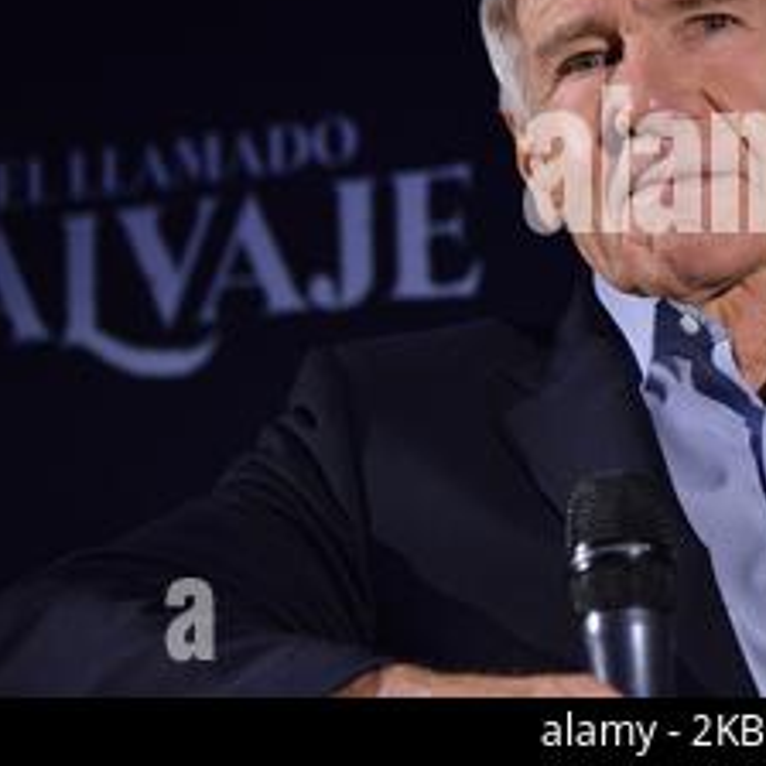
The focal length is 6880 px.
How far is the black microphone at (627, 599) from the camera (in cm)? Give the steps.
Edges: (614, 472), (631, 697)
Actual size across the view ~ 8.8 cm
Size in the image = sqrt((631 - 614)**2 + (697 - 472)**2) = 226 px
Distance from the camera = focal length * actual size / size in the image = 6880 * 8.8 / 226 = 267.9 cm
